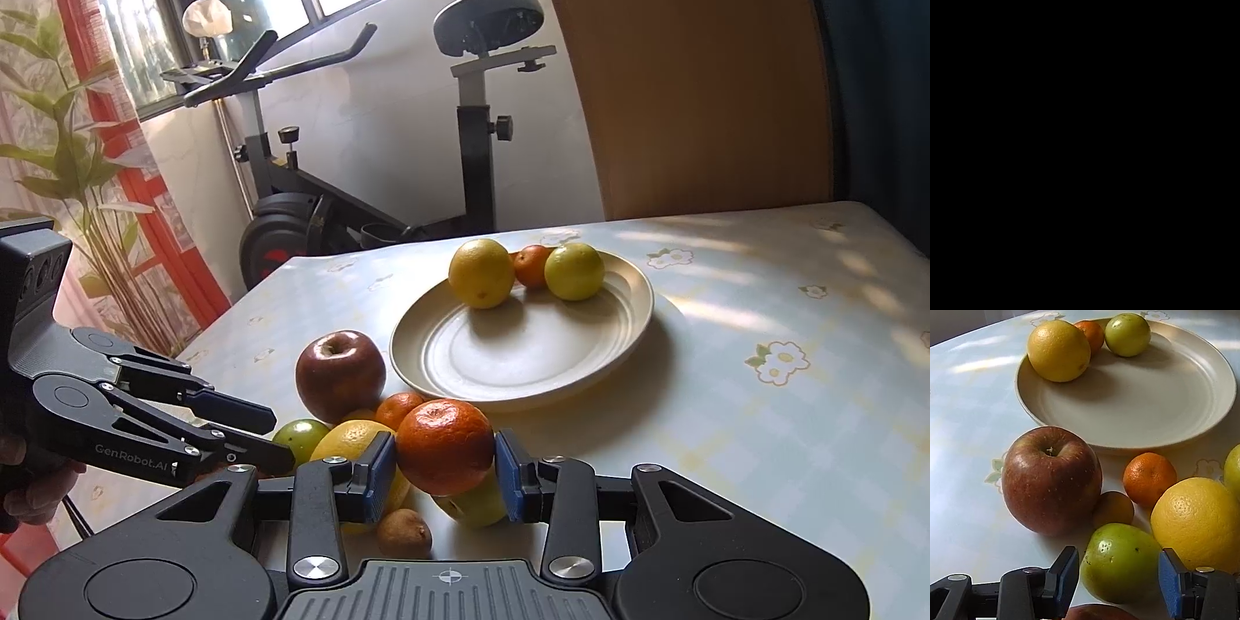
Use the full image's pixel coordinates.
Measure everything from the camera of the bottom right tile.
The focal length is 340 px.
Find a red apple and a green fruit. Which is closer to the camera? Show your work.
Red apple: at (1050, 480), depth ≈ 18.3 cm
Green fruit: at (1128, 334), depth ≈ 31.8 cm
Depths: 18.3 < 31.8
Closer: red apple
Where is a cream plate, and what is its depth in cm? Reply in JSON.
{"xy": [1159, 404], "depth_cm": 29.8}
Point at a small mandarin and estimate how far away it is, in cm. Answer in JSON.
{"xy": [1092, 333], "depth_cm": 32.1}
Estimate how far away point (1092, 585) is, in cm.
17.2
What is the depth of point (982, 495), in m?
0.239
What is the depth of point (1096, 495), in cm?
20.5
